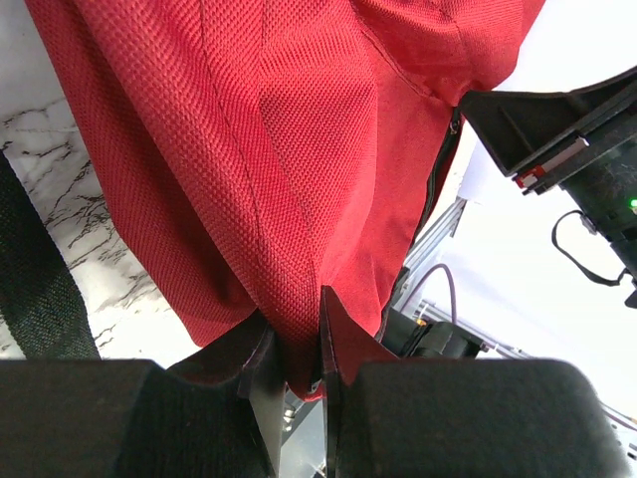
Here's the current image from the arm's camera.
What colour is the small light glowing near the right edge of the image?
Bright green
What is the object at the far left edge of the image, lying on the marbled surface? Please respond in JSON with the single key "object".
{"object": "black woven strap"}
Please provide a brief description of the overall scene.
A dark two-fingered gripper at the bottom of the view is pinching a piece of red textured fabric that has a dark zipper along one side. The fabric hangs over a white surface with grey marbling, on which a black woven strap also lies. Another dark device is visible at the upper right, with metal framing and a purple cable against a pale background.
